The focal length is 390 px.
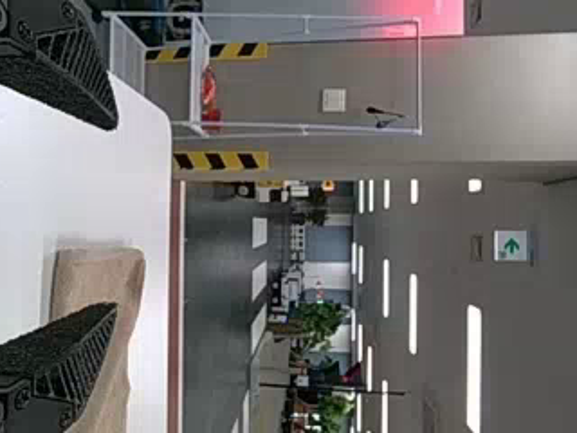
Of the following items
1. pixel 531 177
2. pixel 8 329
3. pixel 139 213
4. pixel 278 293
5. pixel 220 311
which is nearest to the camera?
pixel 8 329

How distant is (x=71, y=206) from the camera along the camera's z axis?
404 mm

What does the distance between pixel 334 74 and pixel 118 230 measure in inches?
75.14

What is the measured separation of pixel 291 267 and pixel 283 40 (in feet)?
27.011

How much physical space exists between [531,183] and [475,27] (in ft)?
7.055

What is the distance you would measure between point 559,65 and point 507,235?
4.307ft

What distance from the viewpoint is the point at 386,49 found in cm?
215.0

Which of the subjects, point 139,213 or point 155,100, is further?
point 155,100

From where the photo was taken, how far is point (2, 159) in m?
0.311

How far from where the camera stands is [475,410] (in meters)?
3.964

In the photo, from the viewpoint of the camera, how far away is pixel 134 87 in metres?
2.099

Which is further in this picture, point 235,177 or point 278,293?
point 278,293

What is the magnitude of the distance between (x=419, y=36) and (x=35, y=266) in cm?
215.3

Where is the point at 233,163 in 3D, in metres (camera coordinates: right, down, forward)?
(-0.315, -0.303, 2.209)

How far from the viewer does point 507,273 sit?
3396 millimetres

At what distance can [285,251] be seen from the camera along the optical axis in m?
10.095

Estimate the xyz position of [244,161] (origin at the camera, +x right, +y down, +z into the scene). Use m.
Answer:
(-0.253, -0.312, 2.201)

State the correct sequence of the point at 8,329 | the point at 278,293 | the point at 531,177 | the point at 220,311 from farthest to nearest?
the point at 278,293, the point at 220,311, the point at 531,177, the point at 8,329

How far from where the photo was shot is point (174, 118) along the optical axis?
2.204 metres

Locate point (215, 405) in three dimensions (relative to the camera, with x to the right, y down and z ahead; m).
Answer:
(-0.843, 2.166, 4.438)

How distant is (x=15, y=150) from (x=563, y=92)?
2.477 meters

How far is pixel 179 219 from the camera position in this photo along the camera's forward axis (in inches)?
121.97

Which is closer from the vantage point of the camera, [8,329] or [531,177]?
[8,329]
